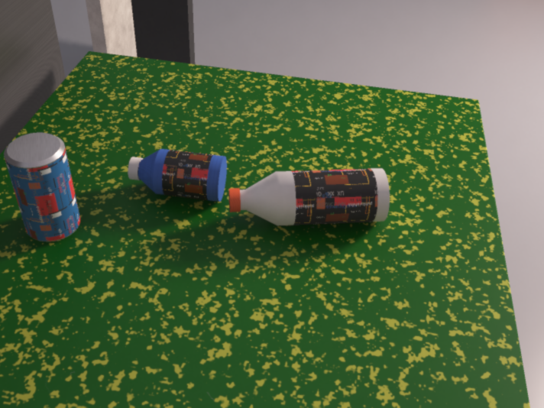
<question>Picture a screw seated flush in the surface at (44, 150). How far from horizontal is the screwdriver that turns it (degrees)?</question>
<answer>90</answer>
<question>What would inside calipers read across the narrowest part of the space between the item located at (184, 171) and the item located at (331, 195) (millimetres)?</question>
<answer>14</answer>
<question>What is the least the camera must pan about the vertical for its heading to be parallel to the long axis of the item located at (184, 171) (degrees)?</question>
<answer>85</answer>
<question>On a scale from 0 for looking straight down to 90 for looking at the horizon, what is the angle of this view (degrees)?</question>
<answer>49</answer>
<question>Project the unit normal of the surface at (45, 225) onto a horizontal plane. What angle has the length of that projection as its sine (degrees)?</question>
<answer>90</answer>
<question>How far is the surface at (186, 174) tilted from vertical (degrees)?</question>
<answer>40</answer>
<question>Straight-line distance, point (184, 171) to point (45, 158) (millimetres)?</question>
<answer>176</answer>
